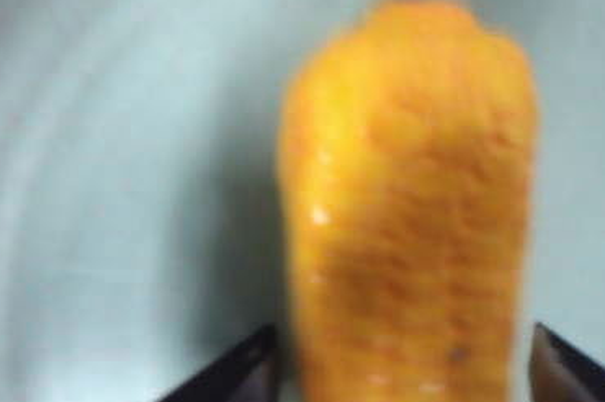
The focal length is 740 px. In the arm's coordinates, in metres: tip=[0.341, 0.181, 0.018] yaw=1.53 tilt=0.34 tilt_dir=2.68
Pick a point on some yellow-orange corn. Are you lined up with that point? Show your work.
Yellow-orange corn: at (411, 303)
Where the gripper would land: (404, 344)
Gap right in the picture ≈ -0.004 m
Gap up in the picture ≈ 0.013 m
Picture right, in the arm's axes = (cos(yaw), sin(yaw)) = (cos(1.53), sin(1.53)) = (0.041, 0.999)
Picture up, in the arm's axes = (-sin(yaw), cos(yaw)) = (-0.999, 0.041)
Move = gap right × picture right + gap up × picture up = -0.004 × (0.041, 0.999) + 0.013 × (-0.999, 0.041) = (-0.013, -0.003) m
Target = tip + move = (0.341, 0.181) + (-0.013, -0.003) = (0.328, 0.178) m
Length of the move = √((-0.013)² + (-0.003)²) = 0.013 m
Lined up (within 0.02 m)? 0.013 < 0.02, so yes
